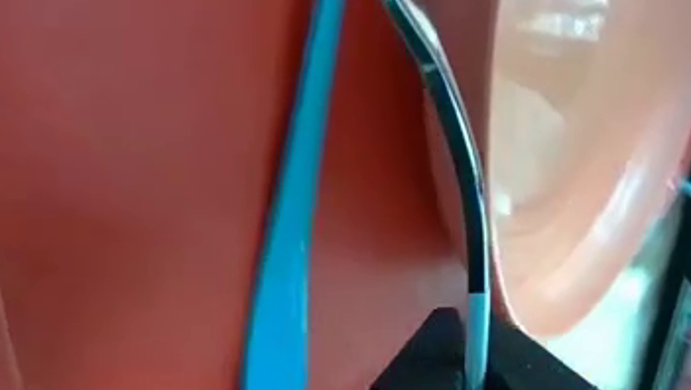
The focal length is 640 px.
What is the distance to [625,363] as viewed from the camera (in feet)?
1.891

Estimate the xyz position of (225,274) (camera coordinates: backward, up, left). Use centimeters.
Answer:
(-13.0, -1.6, 2.4)

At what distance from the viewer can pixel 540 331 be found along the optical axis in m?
0.209

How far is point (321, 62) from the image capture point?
0.133 meters

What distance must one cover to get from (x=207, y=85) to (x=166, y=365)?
0.175ft

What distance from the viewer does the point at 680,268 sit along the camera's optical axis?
61.2 centimetres

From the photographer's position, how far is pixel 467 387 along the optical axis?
0.261ft

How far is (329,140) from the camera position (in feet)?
0.473

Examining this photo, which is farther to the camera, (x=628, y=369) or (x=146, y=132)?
(x=628, y=369)

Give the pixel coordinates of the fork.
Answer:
(459, 162)

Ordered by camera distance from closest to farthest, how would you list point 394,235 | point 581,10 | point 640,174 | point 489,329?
point 489,329 → point 394,235 → point 581,10 → point 640,174

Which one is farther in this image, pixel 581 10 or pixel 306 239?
pixel 581 10

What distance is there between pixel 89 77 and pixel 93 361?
0.156 ft

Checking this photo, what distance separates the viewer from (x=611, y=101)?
0.896ft

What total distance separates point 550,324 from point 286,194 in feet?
0.410

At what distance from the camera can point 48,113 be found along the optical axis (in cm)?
9.5

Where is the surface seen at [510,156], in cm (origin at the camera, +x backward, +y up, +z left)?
(-21.4, 1.3, -5.6)

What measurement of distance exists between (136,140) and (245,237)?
0.033 metres
